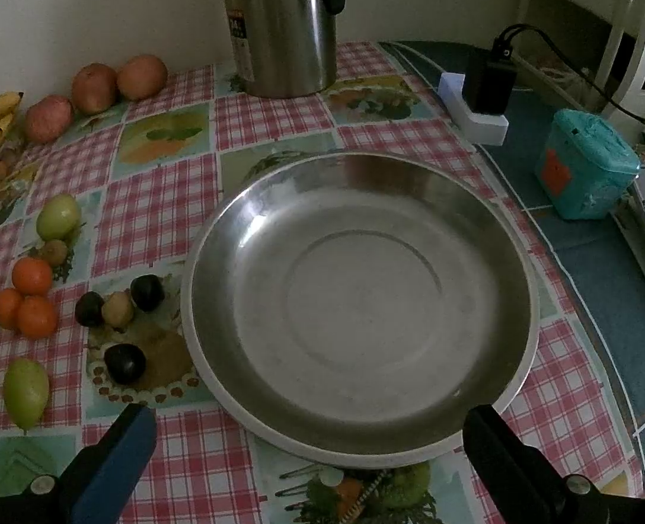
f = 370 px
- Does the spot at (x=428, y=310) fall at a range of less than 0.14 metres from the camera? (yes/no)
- no
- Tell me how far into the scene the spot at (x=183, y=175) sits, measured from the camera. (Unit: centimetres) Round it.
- 33 centimetres
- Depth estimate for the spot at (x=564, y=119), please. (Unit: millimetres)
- 258 millimetres
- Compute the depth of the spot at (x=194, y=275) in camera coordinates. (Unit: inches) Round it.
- 9 inches
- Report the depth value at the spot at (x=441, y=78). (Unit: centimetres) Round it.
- 40 centimetres
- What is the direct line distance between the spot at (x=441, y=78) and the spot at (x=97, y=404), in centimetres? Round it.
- 49 centimetres
